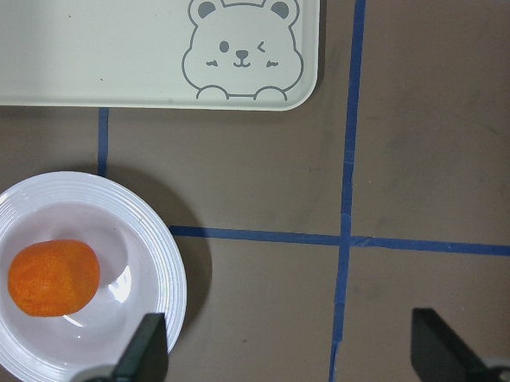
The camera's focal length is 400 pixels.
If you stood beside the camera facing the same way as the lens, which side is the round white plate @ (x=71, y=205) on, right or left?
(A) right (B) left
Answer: B
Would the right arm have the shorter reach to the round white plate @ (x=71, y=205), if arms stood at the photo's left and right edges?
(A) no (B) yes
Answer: A
